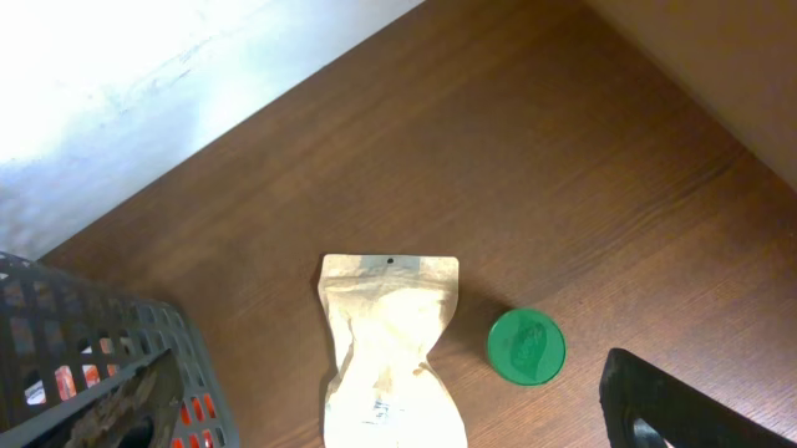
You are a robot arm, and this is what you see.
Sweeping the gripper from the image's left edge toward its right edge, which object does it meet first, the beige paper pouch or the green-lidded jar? The beige paper pouch.
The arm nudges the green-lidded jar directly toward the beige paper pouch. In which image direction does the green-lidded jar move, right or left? Left.
